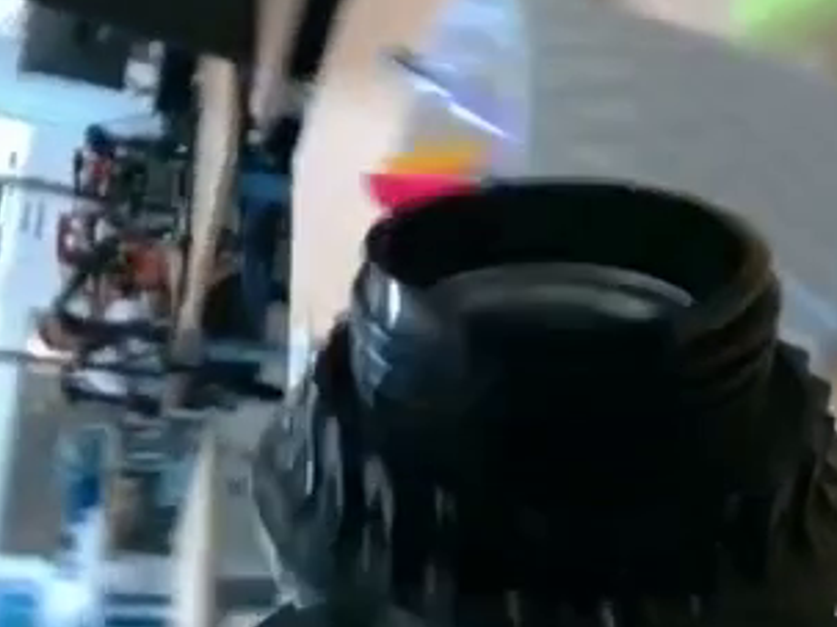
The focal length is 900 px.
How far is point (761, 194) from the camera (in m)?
0.24
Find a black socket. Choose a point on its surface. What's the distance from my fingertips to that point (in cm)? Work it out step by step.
Where the fingertips would meet: at (547, 592), depth ≈ 11.0 cm
Black socket: at (564, 495), depth ≈ 7.0 cm
Ahead = object depth - fingertip depth = 7.0 - 11.0 = -4.0 cm
Right of the fingertips ≈ -0.2 cm
Down from the fingertips ≈ -1.4 cm
Straight-line distance = sqrt(ahead^2 + right^2 + down^2) = sqrt((-4.0)^2 + (-0.2)^2 + (-1.4)^2) = 4.2 cm
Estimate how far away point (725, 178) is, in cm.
23.8
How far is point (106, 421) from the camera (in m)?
4.19
